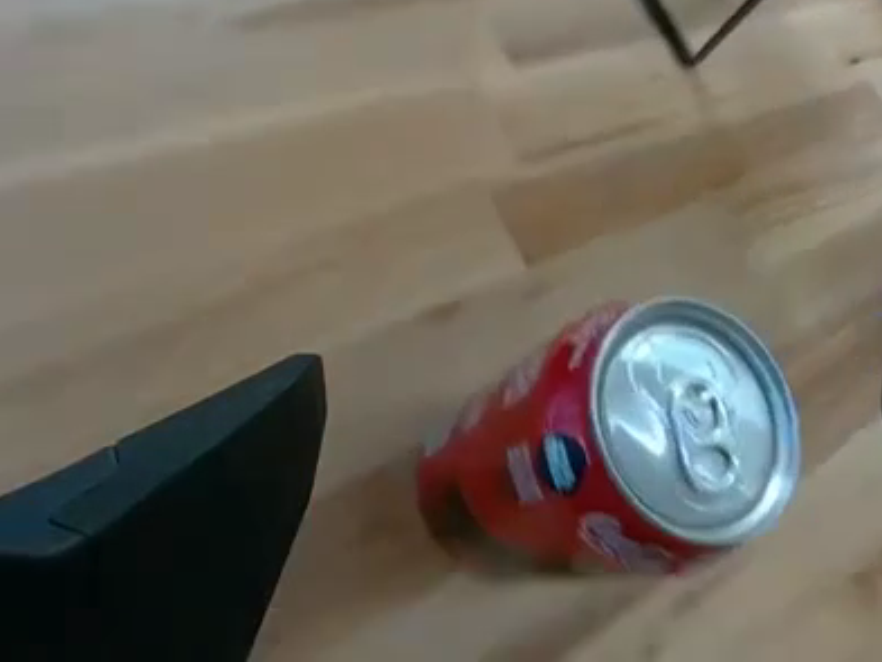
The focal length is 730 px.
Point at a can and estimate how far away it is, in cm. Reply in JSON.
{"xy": [609, 467], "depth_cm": 15.0}
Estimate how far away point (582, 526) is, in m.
0.16
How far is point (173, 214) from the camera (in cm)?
25.5
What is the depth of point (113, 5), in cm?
27.5
